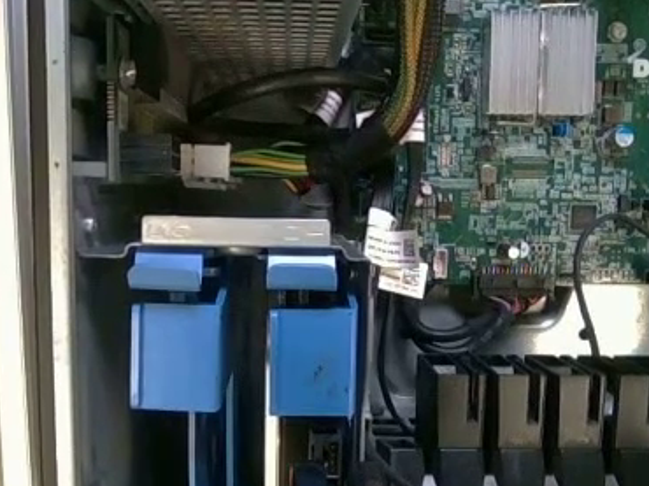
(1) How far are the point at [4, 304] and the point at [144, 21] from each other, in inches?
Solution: 7.7
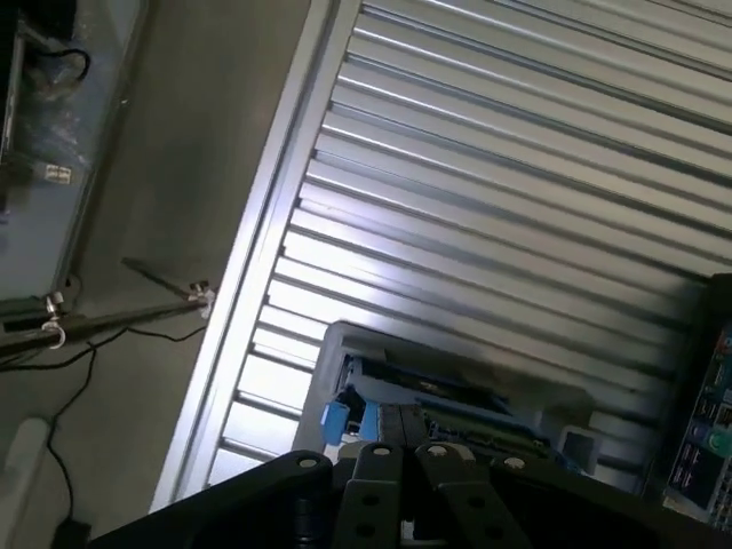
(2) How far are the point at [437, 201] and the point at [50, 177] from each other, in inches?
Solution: 40.8
